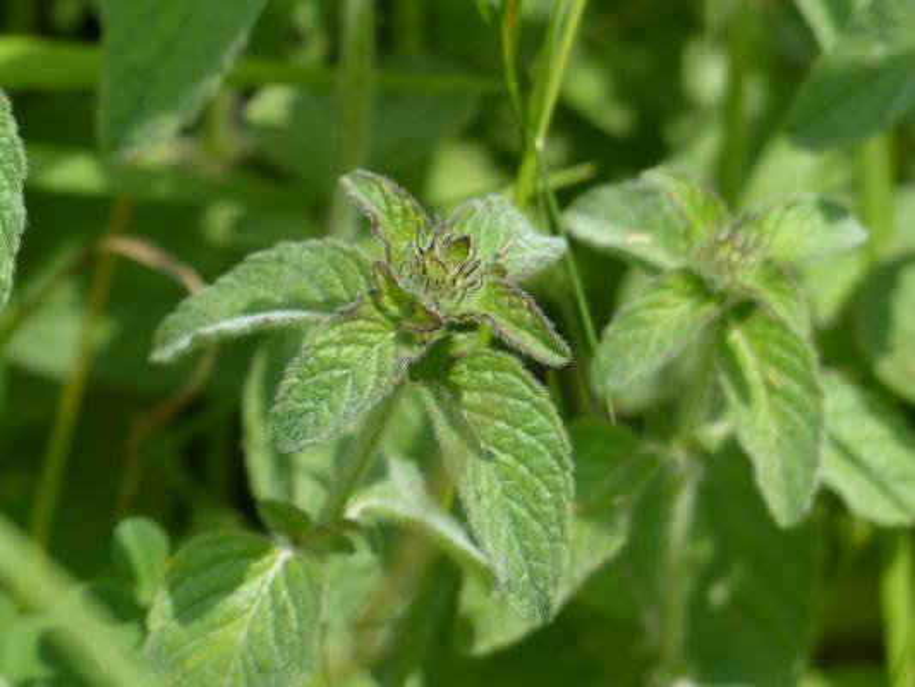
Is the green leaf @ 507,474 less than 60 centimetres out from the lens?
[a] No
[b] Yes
[b] Yes
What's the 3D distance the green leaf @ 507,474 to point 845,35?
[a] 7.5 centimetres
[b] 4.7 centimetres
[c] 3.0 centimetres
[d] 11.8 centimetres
[d] 11.8 centimetres
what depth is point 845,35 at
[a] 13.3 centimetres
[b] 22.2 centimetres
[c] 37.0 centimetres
[c] 37.0 centimetres
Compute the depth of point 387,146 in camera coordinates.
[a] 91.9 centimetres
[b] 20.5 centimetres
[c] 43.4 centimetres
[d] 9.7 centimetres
[c] 43.4 centimetres
